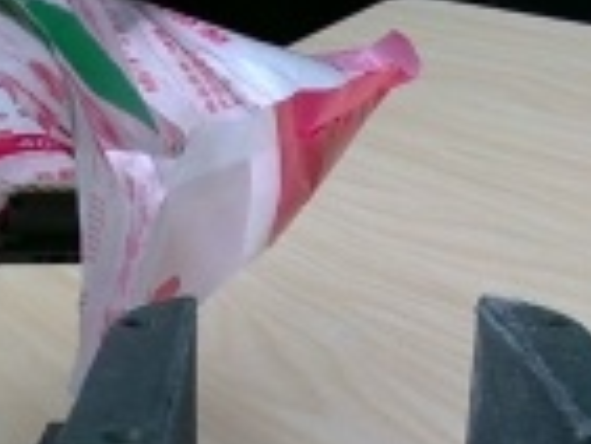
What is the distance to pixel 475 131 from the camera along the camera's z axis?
0.511 meters

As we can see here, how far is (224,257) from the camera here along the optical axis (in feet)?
0.626

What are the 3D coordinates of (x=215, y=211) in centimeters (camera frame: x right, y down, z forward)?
(-1.6, -0.2, 18.3)

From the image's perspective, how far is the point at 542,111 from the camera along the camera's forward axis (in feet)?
1.707

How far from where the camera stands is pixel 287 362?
36.9cm

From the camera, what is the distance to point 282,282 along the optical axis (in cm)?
41.8

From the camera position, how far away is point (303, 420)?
338 mm

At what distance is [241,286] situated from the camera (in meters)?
0.421

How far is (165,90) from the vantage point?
0.578ft

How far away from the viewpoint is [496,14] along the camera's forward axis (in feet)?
2.143
